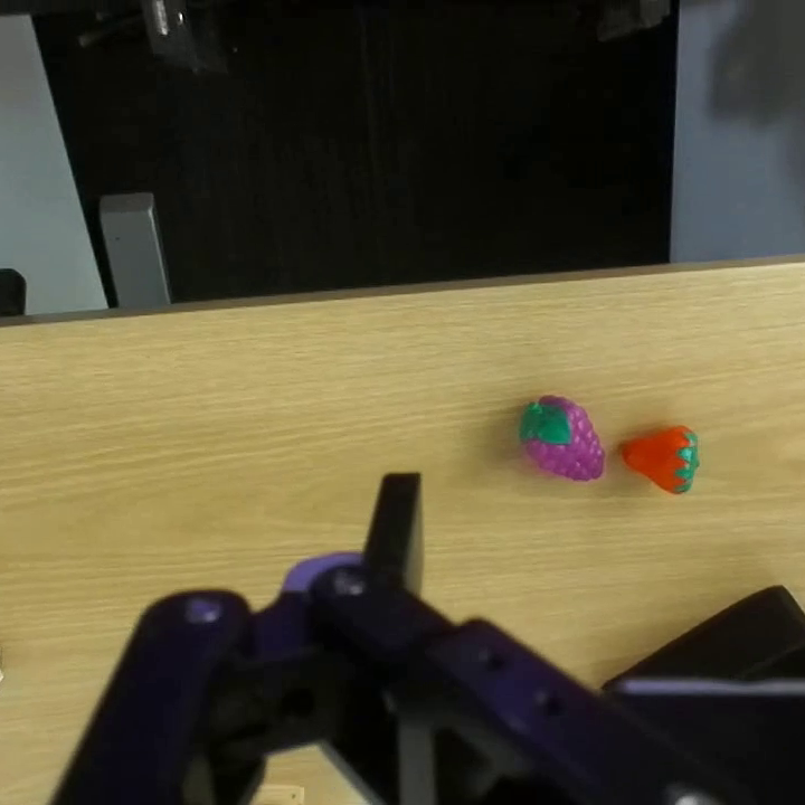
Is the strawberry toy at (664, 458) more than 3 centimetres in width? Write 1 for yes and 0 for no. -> 1
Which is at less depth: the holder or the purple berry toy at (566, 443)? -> purple berry toy
